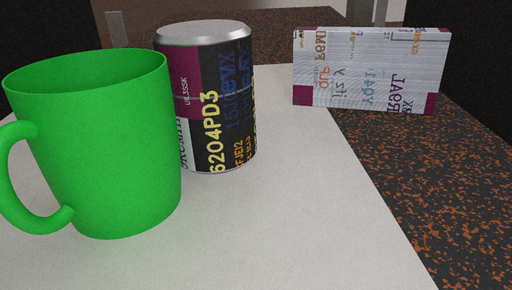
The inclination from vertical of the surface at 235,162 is 0°.
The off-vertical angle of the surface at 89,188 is 3°.
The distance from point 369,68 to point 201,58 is 199 mm.
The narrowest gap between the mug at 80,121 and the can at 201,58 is 6 mm.
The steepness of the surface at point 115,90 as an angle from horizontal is 90°.
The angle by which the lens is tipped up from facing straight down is 61°.
